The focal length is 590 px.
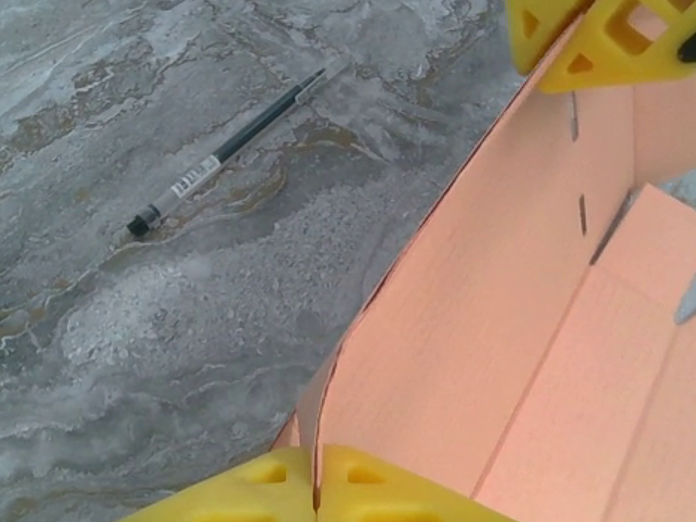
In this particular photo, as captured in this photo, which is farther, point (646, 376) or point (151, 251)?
point (151, 251)

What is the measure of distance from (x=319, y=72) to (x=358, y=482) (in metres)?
0.263

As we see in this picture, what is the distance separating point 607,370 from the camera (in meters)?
0.220

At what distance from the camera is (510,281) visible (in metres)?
0.174

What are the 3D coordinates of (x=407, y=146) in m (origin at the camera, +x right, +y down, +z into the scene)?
(0.029, -0.056, 0.289)

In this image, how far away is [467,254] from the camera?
0.144 metres

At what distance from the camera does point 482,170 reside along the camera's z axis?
135mm

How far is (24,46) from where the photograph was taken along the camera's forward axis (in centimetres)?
32.5

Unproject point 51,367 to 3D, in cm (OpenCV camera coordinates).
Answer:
(-12.0, 4.3, 22.7)

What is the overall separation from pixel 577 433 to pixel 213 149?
202 mm

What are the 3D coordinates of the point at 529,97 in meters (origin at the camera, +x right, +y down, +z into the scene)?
(0.045, -0.040, 0.148)

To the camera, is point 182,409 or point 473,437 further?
point 182,409

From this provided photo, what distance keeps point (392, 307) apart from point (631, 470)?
136 mm

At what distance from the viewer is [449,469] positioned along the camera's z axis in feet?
0.562

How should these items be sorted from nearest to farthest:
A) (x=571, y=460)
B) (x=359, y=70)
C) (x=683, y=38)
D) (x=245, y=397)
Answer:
(x=683, y=38) → (x=571, y=460) → (x=245, y=397) → (x=359, y=70)

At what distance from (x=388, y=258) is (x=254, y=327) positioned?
2.58 inches

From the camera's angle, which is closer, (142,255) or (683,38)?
(683,38)

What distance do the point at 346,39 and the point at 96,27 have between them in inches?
5.84

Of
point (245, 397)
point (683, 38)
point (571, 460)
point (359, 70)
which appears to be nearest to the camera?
point (683, 38)

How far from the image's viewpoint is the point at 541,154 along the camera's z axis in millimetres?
166

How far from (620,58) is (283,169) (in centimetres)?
17.5

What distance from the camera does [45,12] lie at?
341 mm

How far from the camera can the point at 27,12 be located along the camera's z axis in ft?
1.119
